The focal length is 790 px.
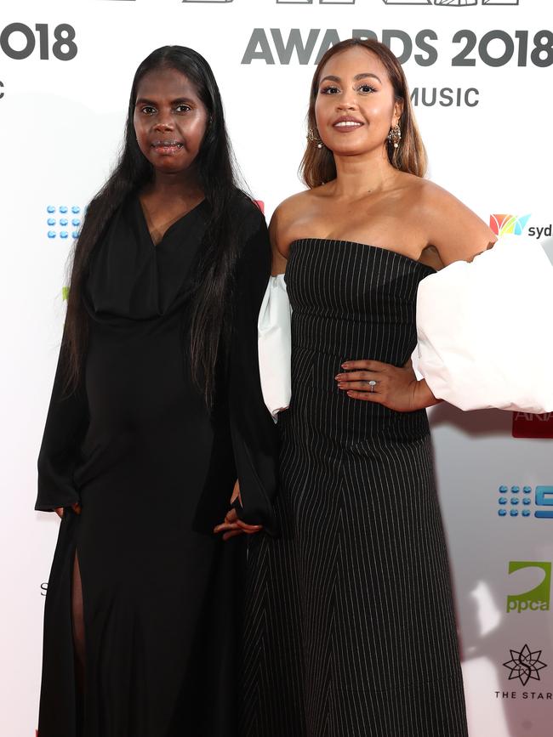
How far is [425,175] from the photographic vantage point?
223cm

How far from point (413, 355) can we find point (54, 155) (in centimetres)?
117

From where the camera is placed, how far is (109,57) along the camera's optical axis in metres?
2.16

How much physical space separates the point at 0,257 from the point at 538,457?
5.50ft

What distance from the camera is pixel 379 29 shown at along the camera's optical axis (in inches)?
84.4

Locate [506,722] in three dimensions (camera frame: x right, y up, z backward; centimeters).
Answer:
(71, -110, -246)

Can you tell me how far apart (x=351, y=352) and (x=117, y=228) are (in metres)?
0.59

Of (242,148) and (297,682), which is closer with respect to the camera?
(297,682)

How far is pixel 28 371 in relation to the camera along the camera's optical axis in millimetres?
2352

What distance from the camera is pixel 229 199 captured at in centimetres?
174

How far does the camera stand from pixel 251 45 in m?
2.16

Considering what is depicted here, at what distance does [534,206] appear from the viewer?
2230 mm

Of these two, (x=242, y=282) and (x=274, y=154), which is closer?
(x=242, y=282)

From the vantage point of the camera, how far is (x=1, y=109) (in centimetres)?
220

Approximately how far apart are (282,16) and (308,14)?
71 millimetres

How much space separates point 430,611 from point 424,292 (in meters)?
0.69

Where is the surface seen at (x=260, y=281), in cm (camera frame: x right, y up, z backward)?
(-4, 19, -177)

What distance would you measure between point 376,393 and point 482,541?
948 millimetres

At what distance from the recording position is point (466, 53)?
2162 millimetres

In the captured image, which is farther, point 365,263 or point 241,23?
point 241,23

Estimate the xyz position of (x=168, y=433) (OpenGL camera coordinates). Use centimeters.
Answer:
(-23, -14, -171)
